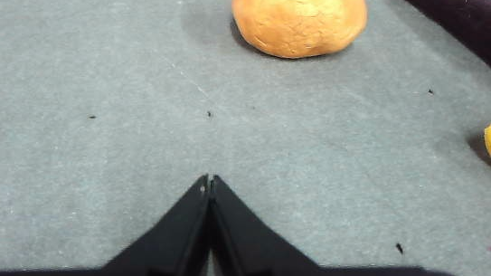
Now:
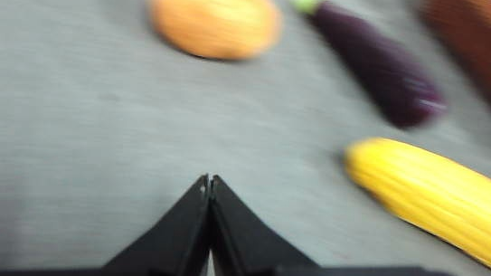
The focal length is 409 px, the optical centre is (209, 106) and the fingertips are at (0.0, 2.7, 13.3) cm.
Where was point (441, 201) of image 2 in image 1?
out of view
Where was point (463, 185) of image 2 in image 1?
out of view
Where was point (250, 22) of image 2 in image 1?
[338, 12]
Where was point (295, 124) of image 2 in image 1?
[407, 110]
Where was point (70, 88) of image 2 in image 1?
[171, 111]
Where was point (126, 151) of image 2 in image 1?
[232, 163]
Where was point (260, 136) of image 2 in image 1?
[370, 129]
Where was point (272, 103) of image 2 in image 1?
[377, 92]
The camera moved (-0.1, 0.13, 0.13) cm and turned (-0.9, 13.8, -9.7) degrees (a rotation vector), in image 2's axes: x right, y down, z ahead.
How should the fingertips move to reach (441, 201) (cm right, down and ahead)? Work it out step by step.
Same point in image 1: out of view, so can't triangulate
Depth by eye ≈ 22.8 cm
Right of the camera ≈ 12.8 cm
Down from the camera ≈ 5.2 cm
Offset = (right, down, depth) - fingertips = (12.8, 5.2, 22.8) - (0.0, 2.7, 13.3) = (12.8, 2.5, 9.5) cm
Would the fingertips close on that exact spot? no
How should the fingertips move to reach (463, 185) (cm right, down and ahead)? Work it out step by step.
Same point in image 1: out of view, so can't triangulate
Depth by eye ≈ 23.0 cm
Right of the camera = (x - centre x) * depth / focal length = (463 - 209) * 23.0 / 409 = 14.3 cm
Down from the camera = (y - centre y) * depth / focal length = (185 - 106) * 23.0 / 409 = 4.4 cm
Offset = (right, down, depth) - fingertips = (14.3, 4.4, 23.0) - (0.0, 2.7, 13.3) = (14.3, 1.7, 9.7) cm
Would the fingertips close on that exact spot? no
